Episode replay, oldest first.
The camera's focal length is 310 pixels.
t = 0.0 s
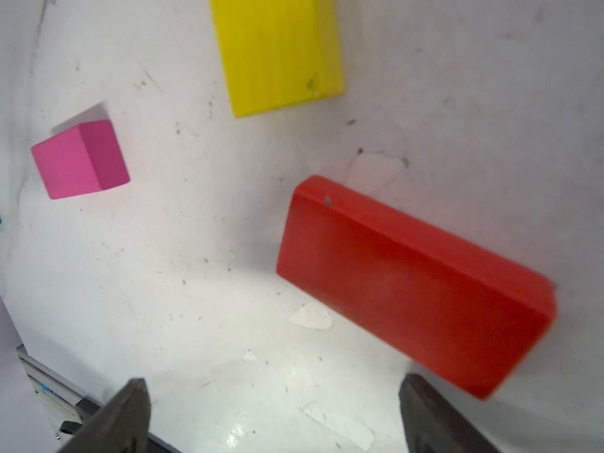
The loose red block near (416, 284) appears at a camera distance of 7.9 cm.
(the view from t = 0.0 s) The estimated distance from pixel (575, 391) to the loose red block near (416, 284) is 4.6 cm.
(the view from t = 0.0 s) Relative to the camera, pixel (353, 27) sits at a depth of 7.7 cm.
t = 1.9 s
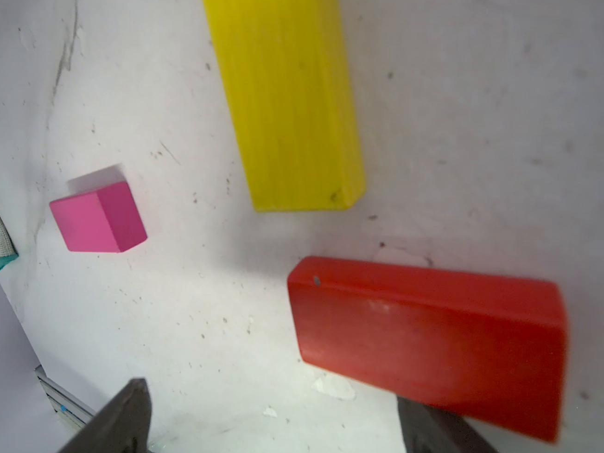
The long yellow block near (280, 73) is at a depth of 6.8 cm.
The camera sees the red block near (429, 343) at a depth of 7.6 cm.
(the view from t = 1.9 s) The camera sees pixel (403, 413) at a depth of 9.9 cm.
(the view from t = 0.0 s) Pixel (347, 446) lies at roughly 13.2 cm from the camera.
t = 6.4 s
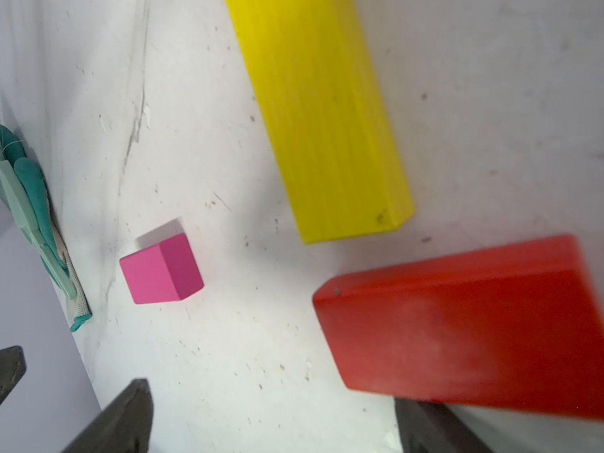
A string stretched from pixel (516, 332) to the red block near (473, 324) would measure 0.7 cm.
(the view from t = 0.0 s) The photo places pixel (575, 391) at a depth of 8.4 cm.
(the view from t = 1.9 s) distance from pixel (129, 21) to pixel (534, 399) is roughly 15.1 cm
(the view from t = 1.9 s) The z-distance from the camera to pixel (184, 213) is 12.6 cm.
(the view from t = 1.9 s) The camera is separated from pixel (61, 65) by 13.2 cm.
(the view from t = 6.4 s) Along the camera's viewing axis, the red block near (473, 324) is 6.9 cm out.
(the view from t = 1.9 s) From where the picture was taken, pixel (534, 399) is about 6.9 cm away.
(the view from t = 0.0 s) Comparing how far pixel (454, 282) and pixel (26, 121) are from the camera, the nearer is pixel (454, 282).
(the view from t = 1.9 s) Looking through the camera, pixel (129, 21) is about 10.3 cm away.
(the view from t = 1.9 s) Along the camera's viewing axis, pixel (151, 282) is 16.0 cm out.
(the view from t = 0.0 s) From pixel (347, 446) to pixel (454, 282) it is 9.3 cm.
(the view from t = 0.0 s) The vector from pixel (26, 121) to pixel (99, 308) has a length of 12.5 cm.
